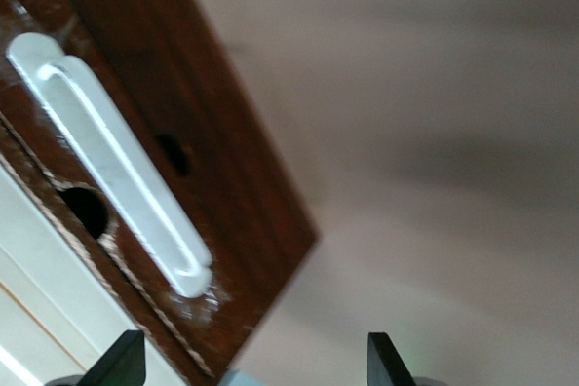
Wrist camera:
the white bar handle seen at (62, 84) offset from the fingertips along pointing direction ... 9.4 centimeters.
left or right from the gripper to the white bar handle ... Left.
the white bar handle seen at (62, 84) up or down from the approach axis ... Up.
